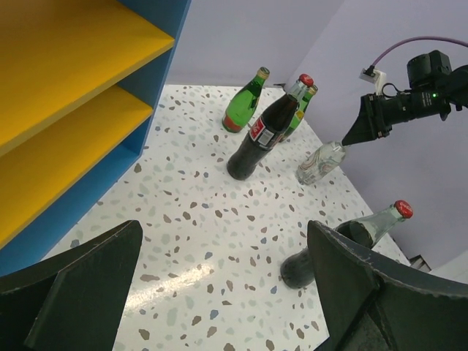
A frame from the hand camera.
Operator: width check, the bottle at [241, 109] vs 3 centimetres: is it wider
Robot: Yes
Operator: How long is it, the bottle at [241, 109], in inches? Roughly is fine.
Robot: My estimate is 7 inches.
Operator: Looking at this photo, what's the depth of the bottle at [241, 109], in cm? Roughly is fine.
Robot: The bottle at [241, 109] sits about 71 centimetres away.
